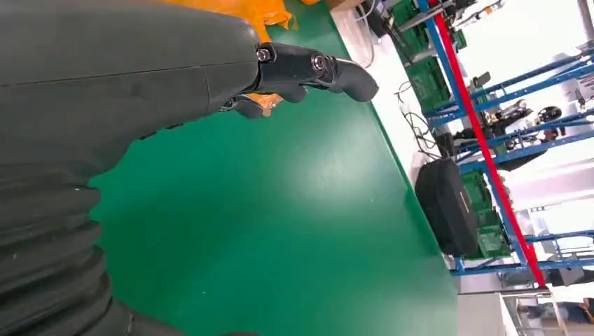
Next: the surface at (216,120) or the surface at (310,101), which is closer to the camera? The surface at (216,120).
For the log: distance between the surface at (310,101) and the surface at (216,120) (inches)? I'd say 9.5in.
